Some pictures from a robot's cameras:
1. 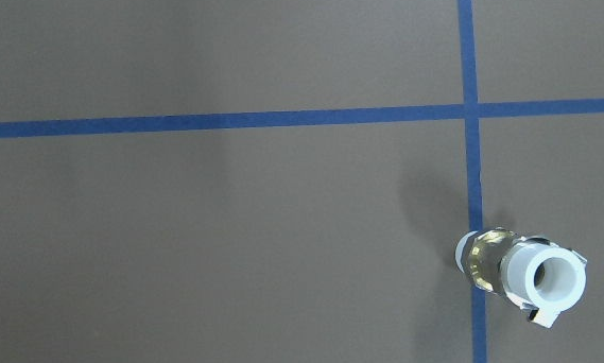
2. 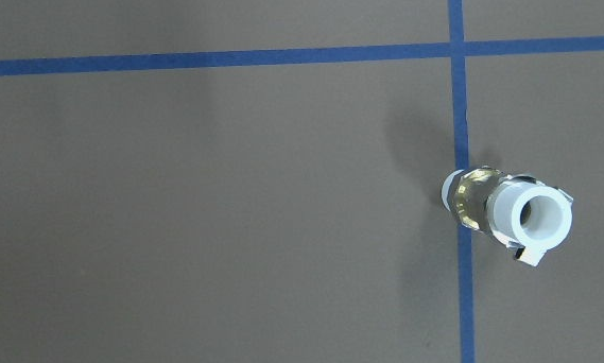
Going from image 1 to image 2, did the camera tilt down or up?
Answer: down
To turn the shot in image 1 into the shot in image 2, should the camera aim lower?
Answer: yes
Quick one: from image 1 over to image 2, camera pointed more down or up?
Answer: down
